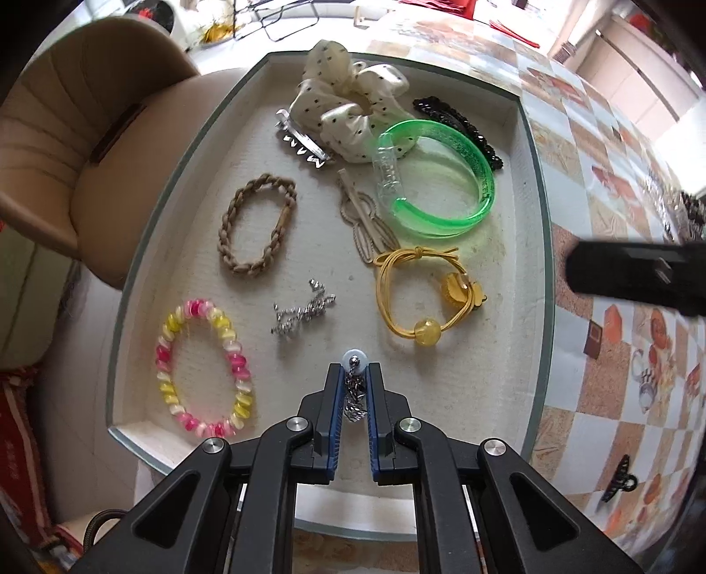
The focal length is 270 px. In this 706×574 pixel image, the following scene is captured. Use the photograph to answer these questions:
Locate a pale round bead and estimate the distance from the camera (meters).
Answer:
[354, 359], 0.128 meters

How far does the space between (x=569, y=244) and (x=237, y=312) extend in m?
0.228

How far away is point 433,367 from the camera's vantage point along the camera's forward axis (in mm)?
132

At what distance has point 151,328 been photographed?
4.81 inches

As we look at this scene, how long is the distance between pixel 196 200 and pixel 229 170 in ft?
0.101

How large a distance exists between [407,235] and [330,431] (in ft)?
0.352

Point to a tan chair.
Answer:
(71, 145)

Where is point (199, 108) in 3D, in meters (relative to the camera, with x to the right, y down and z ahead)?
(-0.253, -0.311, 0.301)

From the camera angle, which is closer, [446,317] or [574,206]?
[446,317]

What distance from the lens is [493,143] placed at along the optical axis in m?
0.165

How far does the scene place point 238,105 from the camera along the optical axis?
14.6 cm

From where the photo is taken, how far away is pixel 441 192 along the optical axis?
152 mm

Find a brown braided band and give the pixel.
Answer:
(258, 223)

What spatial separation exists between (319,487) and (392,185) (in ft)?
0.534

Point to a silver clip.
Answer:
(305,311)

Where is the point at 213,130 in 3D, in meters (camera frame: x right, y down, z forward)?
(-0.093, -0.112, 0.134)

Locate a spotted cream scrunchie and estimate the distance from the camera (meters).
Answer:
(349, 101), 0.143 meters

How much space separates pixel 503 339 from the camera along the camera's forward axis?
136 millimetres

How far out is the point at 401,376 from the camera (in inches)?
5.14

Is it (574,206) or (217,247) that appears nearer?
(217,247)

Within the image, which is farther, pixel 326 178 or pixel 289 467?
pixel 326 178

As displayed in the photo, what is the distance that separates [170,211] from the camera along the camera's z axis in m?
0.122

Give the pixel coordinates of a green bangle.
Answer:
(459, 176)
